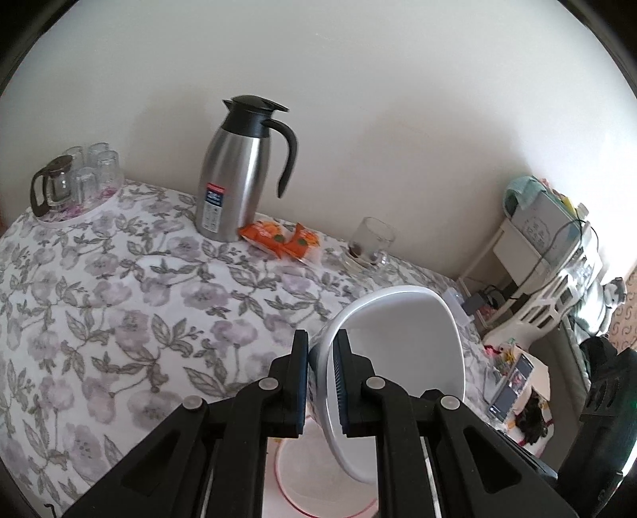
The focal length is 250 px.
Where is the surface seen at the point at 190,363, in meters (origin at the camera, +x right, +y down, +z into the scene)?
(-0.167, 0.119, 0.277)

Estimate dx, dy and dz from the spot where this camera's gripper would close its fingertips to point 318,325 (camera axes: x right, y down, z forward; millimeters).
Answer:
(1, 52, 275)

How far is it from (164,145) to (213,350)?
0.494m

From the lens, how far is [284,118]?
0.447m

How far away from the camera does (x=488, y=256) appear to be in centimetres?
68.6

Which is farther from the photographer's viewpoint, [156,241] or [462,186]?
[462,186]

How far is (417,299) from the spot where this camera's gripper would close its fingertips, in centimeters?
6.9

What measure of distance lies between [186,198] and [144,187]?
0.428 feet

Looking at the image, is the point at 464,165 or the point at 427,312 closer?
the point at 427,312

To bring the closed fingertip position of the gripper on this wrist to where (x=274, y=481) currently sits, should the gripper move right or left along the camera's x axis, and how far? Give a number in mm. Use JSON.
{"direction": "left", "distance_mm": 45}

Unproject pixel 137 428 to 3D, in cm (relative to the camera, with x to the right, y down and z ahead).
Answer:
(-21.1, 18.2, 18.5)

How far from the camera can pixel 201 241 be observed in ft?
1.427

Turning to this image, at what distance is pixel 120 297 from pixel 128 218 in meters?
0.206

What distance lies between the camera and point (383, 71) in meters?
0.376

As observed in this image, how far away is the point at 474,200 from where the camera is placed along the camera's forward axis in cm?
58.8

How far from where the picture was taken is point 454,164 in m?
0.520

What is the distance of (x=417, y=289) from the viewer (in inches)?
5.52

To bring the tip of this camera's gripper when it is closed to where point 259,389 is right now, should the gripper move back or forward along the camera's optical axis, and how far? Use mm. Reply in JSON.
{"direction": "back", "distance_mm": 58}

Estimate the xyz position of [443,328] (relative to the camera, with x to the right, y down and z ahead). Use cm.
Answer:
(8.5, 3.7, 14.8)

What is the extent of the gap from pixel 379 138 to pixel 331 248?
0.286m

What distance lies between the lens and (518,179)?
474 mm

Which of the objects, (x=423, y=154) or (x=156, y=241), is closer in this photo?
(x=156, y=241)

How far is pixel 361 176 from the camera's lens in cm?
54.7

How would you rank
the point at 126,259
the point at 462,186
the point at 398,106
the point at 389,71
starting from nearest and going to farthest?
the point at 126,259
the point at 389,71
the point at 398,106
the point at 462,186

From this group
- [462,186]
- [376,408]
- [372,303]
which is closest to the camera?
[376,408]

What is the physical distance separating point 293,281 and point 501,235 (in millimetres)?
671

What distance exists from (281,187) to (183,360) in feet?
1.041
